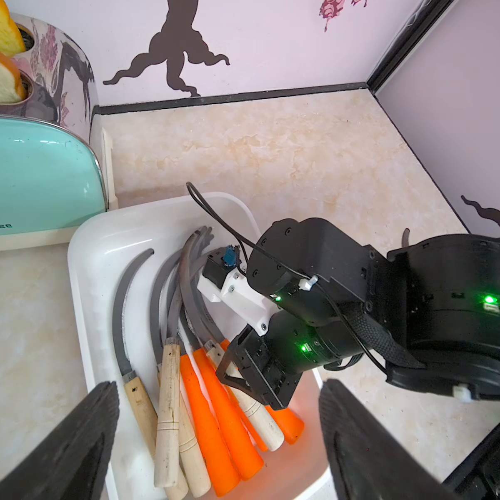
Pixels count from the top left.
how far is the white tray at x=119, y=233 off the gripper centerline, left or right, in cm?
13 cm left
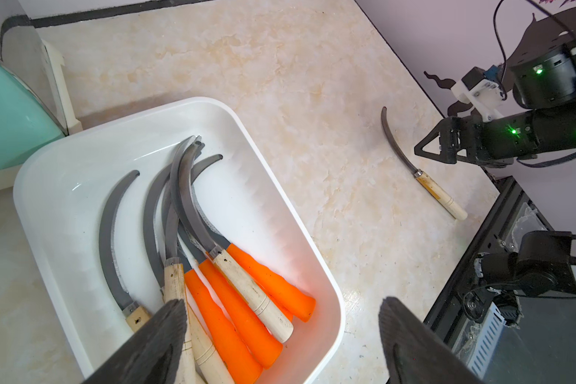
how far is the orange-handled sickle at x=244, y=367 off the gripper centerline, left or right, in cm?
4 cm left
